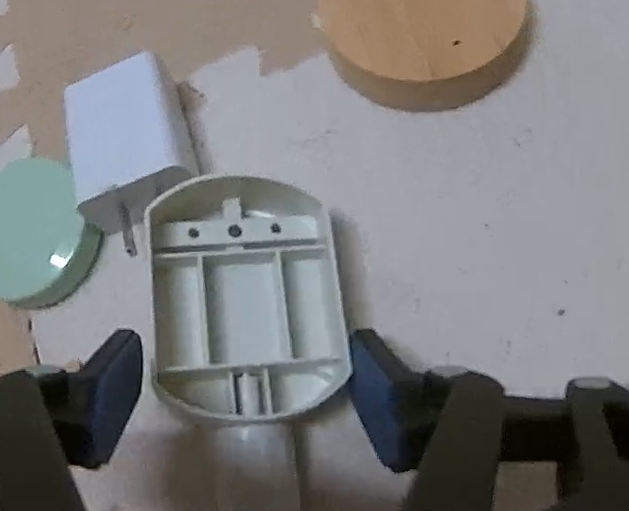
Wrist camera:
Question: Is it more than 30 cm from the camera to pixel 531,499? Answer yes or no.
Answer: No.

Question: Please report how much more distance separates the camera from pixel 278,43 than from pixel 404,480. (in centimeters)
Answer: Pixel 278,43 is farther by 5.9 cm.

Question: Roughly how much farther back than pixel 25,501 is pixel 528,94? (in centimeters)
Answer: I'd say 13.1 cm.

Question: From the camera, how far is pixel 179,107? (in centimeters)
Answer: 20.6 cm or so.

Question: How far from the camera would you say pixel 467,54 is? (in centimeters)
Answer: About 18.2 cm from the camera.

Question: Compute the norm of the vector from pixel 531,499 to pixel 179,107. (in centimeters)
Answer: Close to 15.5 cm.

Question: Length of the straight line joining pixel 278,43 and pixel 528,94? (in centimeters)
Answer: About 8.6 cm.

